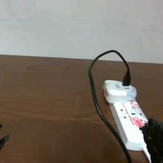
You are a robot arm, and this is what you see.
how much further forward from the fingertips to the white adapter seen at (117, 88) 23.6 cm.
Relative to my gripper, is the white adapter seen at (117, 88) on the left or the right? Right.
